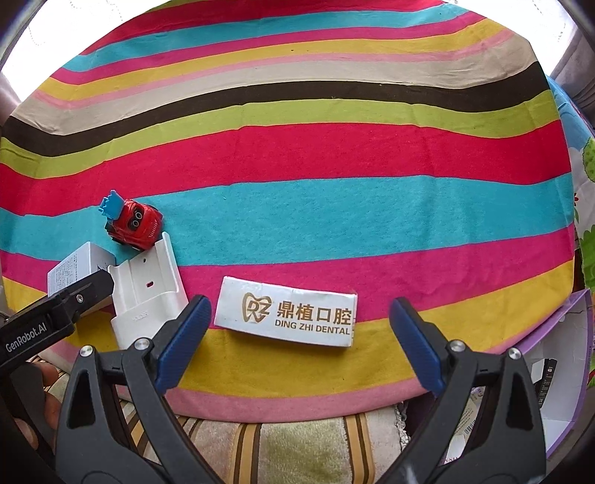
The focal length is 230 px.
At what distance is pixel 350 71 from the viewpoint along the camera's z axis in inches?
9.60

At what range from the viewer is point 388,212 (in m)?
0.16

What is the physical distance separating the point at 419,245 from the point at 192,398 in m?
0.19

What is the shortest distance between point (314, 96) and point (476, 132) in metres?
0.21

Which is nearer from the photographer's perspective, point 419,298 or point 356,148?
point 419,298

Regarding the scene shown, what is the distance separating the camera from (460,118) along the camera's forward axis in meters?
0.21

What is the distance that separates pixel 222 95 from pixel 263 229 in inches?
7.53

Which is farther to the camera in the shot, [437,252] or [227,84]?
[227,84]

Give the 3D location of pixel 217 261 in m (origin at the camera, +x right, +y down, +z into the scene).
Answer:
(-0.058, 0.021, 0.150)

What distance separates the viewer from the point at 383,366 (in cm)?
12.0

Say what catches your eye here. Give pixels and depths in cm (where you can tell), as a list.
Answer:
- striped cloth (335, 156): 18.4 cm
- dental box (286, 311): 12.1 cm
- cream plastic holder (147, 298)

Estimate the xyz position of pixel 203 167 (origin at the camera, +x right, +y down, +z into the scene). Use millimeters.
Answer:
(-87, -57, 185)

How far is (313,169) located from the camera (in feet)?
0.59

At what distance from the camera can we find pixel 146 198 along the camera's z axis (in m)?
0.17

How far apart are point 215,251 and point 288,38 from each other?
14.41 inches

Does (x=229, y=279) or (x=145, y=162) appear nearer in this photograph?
(x=229, y=279)

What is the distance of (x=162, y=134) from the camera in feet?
0.69

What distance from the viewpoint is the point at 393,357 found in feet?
0.40
